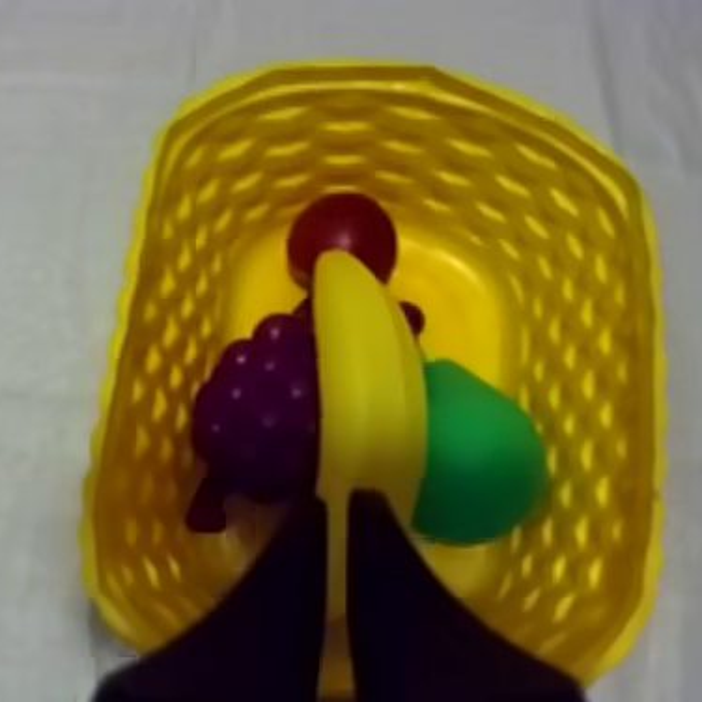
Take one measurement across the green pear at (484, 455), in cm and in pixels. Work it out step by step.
True size ≈ 6.3 cm
Edge pixels: (478, 545), (490, 384)
Size in the image = √((490 − 478)² + (545 − 384)²) = 161 px
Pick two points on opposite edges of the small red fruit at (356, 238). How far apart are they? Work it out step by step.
True size ≈ 4.7 cm
Edge pixels: (286, 249), (395, 233)
Size in the image = √((395 − 286)² + (249 − 233)²) = 110 px
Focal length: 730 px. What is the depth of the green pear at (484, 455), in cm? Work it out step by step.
Distance = focal length × true size / size in the image = 730 × 6.3 / 161 = 28.6 cm
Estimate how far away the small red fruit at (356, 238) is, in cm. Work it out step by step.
Distance = focal length × true size / size in the image = 730 × 4.7 / 110 = 31.2 cm
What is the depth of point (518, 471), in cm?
26.9
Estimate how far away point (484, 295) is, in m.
0.342
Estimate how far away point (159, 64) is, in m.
0.357
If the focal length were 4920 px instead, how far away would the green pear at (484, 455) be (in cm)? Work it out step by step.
Distance = focal length × true size / size in the image = 4920 × 6.3 / 161 = 192.5 cm
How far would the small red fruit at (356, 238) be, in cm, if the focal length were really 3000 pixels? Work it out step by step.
Distance = focal length × true size / size in the image = 3000 × 4.7 / 110 = 128.2 cm
